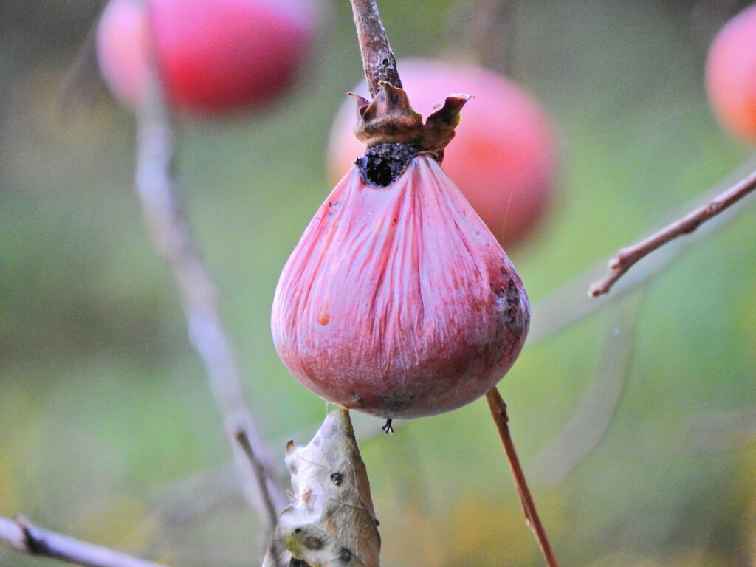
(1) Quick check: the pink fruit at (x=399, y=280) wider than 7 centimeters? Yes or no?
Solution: no
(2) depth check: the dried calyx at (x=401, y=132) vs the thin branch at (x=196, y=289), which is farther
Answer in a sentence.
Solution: Comparing the thin branch at (x=196, y=289) and the dried calyx at (x=401, y=132), the more distant object is the thin branch.
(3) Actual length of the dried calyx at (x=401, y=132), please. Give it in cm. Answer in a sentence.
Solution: End to end, the dried calyx at (x=401, y=132) spans about 1.7 centimeters.
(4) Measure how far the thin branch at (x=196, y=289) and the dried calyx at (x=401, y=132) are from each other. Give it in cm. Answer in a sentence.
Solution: The straight-line distance between the thin branch at (x=196, y=289) and the dried calyx at (x=401, y=132) is 7.7 centimeters.
